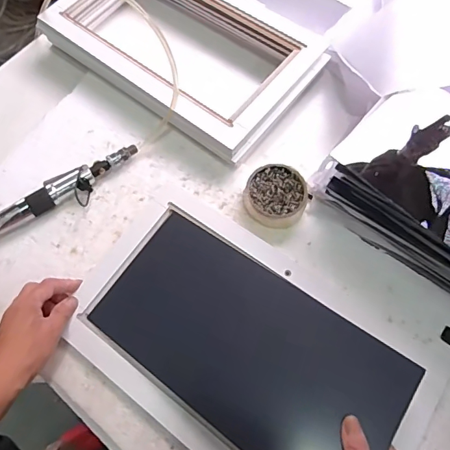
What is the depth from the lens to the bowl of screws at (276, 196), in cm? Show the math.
Opposite edges: (242, 196), (309, 196)
True size across the line of sight ≈ 9.5 cm
Size in pixels = 309 - 242 = 67 px
Focal length ≈ 440 px
Depth = focal length × true size / size in pixels = 440 × 9.5 / 67 = 62.4 cm
